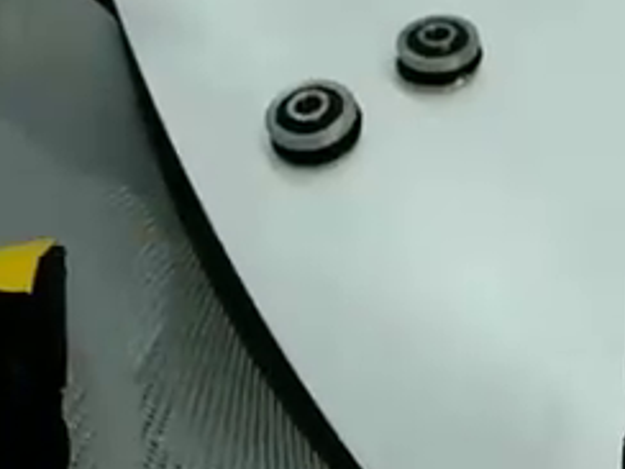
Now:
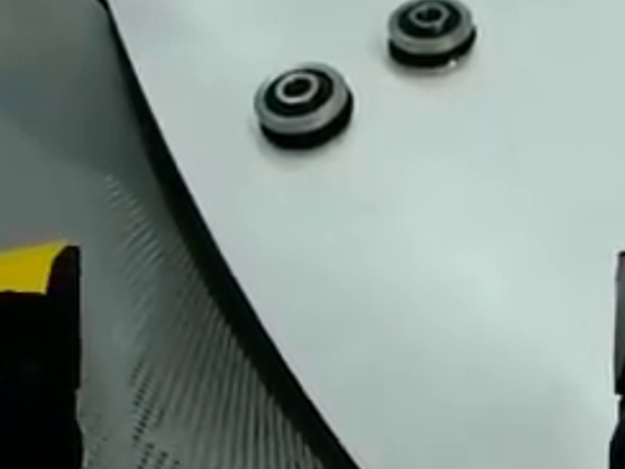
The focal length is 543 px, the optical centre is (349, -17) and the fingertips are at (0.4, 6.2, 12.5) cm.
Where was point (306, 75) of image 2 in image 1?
[316, 92]
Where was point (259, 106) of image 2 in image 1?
[271, 122]
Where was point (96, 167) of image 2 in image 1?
[108, 179]
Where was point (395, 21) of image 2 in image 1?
[404, 40]
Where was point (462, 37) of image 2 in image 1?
[469, 56]
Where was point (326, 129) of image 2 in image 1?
[336, 146]
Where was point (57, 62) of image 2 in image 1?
[68, 71]
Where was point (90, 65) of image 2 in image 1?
[101, 74]
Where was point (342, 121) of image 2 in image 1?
[352, 138]
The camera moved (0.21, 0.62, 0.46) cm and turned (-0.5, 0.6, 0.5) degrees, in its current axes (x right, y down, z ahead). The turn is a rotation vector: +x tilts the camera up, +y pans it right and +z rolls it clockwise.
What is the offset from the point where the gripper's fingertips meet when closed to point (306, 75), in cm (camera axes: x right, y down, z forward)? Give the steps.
In image 1: (316, 92)
Lens distortion: small
Corrected for the turn = (316, 92) rotated by (0.5, -0.6, -0.5) degrees = (311, 87)
Parallax in y = 87 - 75 = 12 px
Pixels from centre = 87 - (-17) = 104 px
Depth = (focal length × move down - pixels from centre × move ahead) / parallax = (543 × 0.62 - 104 × 0.46) / 12 = (336.66 - 47.84) / 12 = 288.82 / 12 = 24.1 cm
Right of the camera = (x - centre x) × depth / focal length = (306 - 349) × 24.1 / 543 = -1.9 cm
Down from the camera = (y - centre y) × depth / focal length = (75 - (-17)) × 24.1 / 543 = 4.1 cm
Offset = (right, down, depth) - fingertips = (-1.9, 4.1, 24.1) - (0.4, 6.2, 12.5) = (-2.3, -2.1, 11.6) cm
Would closing now pinch that exact spot? no
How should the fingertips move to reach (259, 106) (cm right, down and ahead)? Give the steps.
In image 1: (271, 122)
Lens distortion: small
Corrected for the turn = (271, 122) rotated by (0.5, -0.6, -0.5) degrees = (267, 118)
Parallax in y = 118 - 106 = 12 px
Pixels from centre = 118 - (-17) = 135 px
Depth = (focal length × move down - pixels from centre × move ahead) / parallax = (543 × 0.62 - 135 × 0.46) / 12 = (336.66 - 62.1) / 12 = 274.56 / 12 = 22.9 cm
Right of the camera ≈ -3.9 cm
Down from the camera ≈ 5.3 cm
Offset = (right, down, depth) - fingertips = (-3.9, 5.3, 22.9) - (0.4, 6.2, 12.5) = (-4.3, -0.9, 10.4) cm
Would closing now pinch that exact spot? no
